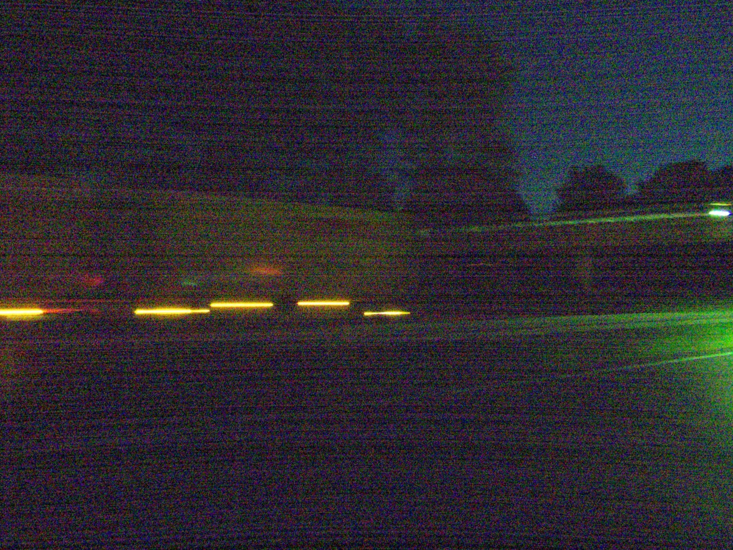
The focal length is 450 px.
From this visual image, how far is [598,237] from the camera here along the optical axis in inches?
1358

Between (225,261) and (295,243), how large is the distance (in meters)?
2.16

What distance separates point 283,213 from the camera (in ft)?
45.5

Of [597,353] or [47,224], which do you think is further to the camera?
[47,224]

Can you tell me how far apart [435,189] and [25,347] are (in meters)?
21.8

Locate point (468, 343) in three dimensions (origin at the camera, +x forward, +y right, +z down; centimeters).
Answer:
(783, 180, 116)

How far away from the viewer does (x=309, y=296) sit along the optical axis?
46.8 ft

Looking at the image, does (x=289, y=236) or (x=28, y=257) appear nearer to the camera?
(x=28, y=257)

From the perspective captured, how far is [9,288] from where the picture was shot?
427 inches

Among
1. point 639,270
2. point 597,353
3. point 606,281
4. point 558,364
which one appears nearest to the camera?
point 558,364

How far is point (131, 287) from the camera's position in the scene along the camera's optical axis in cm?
1199

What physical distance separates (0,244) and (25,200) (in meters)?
1.09

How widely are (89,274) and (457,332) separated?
31.1 ft

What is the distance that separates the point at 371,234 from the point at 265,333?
984 cm

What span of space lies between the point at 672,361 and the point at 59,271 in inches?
531

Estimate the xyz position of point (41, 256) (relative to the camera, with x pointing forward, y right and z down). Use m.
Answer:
(11.13, -7.73, -0.42)

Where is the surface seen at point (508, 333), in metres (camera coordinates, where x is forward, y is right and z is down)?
(7.73, 2.47, 0.98)

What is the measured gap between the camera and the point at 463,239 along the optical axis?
35926 mm

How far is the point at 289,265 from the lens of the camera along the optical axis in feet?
45.7

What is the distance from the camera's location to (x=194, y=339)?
17.6 ft

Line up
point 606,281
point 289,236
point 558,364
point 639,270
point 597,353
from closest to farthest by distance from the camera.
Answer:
point 558,364
point 597,353
point 289,236
point 606,281
point 639,270

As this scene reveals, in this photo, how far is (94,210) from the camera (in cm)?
1162

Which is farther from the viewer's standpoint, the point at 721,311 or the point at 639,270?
the point at 639,270
